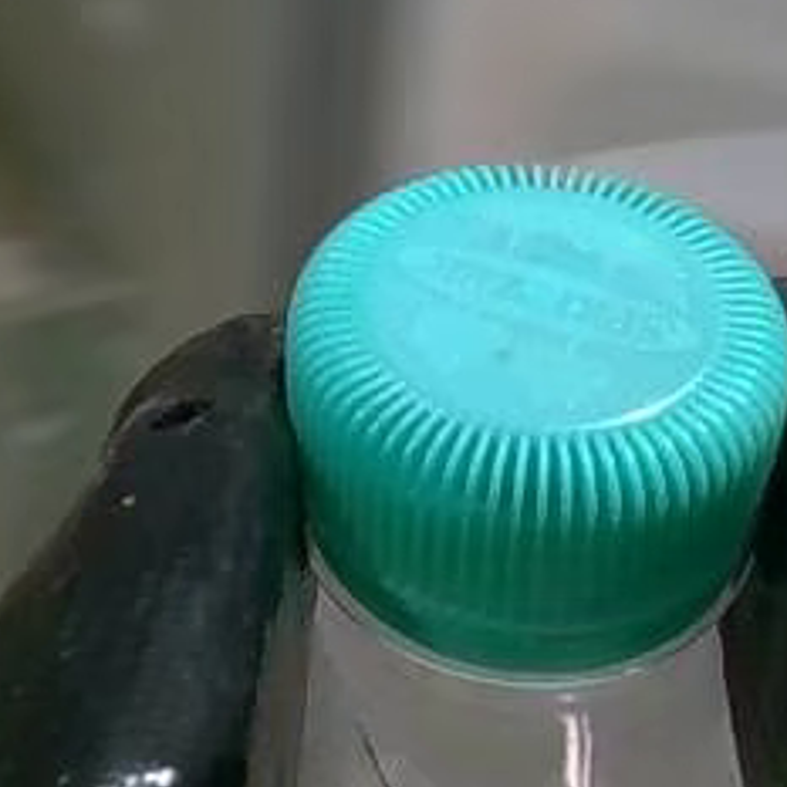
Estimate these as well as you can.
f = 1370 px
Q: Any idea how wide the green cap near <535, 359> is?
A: around 1.1 inches
